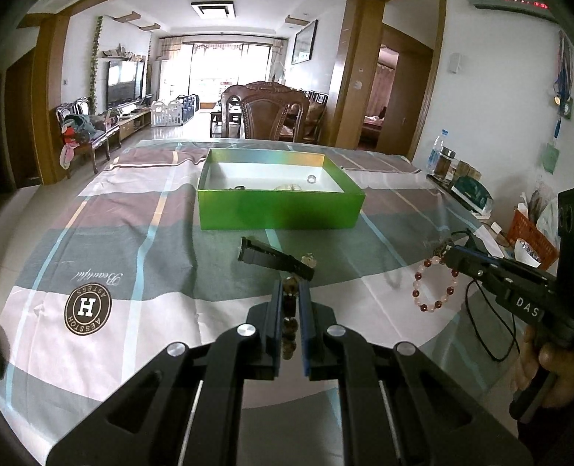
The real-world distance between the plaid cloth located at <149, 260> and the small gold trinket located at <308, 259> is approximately 223 mm.
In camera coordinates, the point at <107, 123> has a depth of 2228 mm.
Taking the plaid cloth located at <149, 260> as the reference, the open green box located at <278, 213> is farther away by 83 mm.
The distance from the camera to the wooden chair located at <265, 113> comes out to 1014 mm.
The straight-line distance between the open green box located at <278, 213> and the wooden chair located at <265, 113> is 872 mm.
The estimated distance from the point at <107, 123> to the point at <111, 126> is 113 mm.
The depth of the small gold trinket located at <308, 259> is 308 mm.
